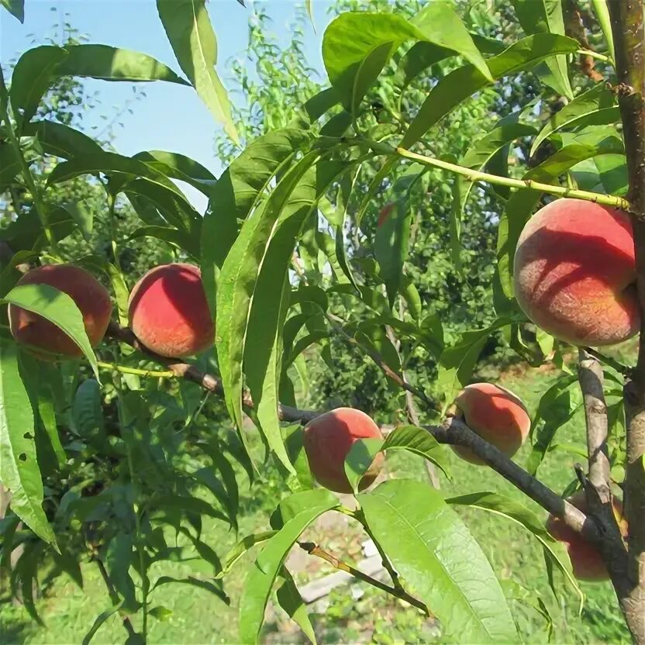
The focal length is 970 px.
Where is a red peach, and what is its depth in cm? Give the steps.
Position in the image: (578, 272)
Endpoints: (557, 199), (600, 345)
Span in pixels = √((600 - 557)² + (345 - 199)²) = 152 px
True span ≈ 7.9 cm
Distance from the camera = focal length × true span / span in pixels = 970 × 7.9 / 152 = 50.4 cm
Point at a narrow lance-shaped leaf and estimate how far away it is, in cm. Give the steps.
Position in the image: (246, 284)
Endpoints: (232, 417), (304, 156)
Span in pixels = √((304 - 232)² + (417 - 156)²) = 271 px
True span ≈ 11.5 cm
Distance from the camera = focal length × true span / span in pixels = 970 × 11.5 / 271 = 41.2 cm
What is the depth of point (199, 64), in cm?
45.3
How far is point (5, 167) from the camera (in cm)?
61.1
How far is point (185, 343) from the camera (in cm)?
67.8
